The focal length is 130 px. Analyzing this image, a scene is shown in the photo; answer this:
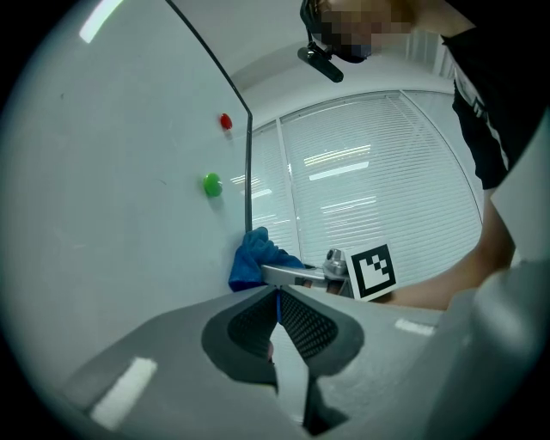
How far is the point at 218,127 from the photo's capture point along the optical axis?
17.9cm

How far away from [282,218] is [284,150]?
1.544 feet

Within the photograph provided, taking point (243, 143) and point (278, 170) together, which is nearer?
point (243, 143)

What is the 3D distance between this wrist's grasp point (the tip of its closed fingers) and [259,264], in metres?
0.077

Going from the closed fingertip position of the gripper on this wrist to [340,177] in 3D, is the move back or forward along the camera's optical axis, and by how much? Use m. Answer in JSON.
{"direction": "forward", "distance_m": 0.531}

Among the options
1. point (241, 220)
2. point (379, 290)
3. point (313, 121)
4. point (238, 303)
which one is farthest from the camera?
point (313, 121)

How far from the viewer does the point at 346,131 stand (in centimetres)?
67.7

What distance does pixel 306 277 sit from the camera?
0.475 ft

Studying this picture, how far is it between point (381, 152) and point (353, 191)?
30.8 cm

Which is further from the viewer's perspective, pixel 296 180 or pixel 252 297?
pixel 296 180

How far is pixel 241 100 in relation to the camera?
272 mm

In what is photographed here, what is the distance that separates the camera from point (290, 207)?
713 mm

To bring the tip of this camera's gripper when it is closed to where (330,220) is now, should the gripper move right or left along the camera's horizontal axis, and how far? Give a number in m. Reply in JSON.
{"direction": "right", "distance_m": 0.262}

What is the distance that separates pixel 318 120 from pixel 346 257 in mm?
1016

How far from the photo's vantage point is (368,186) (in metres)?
0.572

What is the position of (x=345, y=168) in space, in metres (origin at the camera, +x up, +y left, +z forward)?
(0.282, -0.379, 0.642)

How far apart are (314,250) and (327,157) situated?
537mm

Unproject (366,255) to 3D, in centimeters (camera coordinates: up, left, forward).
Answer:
(-4.0, -9.9, 12.3)

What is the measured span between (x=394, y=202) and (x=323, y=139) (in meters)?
0.560

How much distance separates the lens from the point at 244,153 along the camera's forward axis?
25.1 cm

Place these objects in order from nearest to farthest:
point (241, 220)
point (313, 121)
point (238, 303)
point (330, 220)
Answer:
1. point (238, 303)
2. point (241, 220)
3. point (330, 220)
4. point (313, 121)

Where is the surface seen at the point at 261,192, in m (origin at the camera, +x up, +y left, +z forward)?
(0.170, 0.096, 0.832)

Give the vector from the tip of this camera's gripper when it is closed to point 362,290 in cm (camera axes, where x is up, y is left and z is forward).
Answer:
(-2.2, -8.3, 0.3)

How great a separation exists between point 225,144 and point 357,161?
2.344ft

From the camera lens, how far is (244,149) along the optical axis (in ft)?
0.832

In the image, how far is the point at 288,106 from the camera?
924 mm
